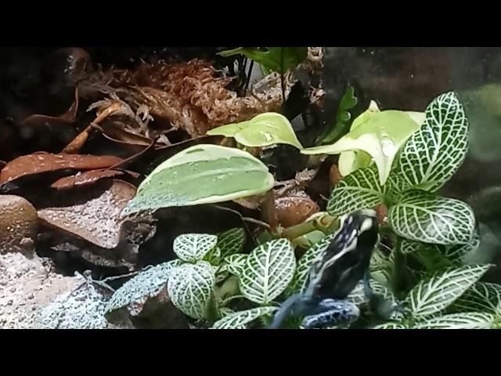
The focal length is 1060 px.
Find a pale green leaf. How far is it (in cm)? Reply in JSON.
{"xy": [202, 179], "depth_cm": 35.7}
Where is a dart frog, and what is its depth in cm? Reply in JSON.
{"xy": [339, 279], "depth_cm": 33.1}
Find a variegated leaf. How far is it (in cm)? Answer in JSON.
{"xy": [435, 146], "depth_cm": 35.1}
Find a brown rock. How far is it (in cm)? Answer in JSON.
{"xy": [294, 209], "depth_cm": 39.2}
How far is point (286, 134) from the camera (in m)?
0.376
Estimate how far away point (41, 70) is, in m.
0.399
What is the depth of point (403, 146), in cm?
35.5
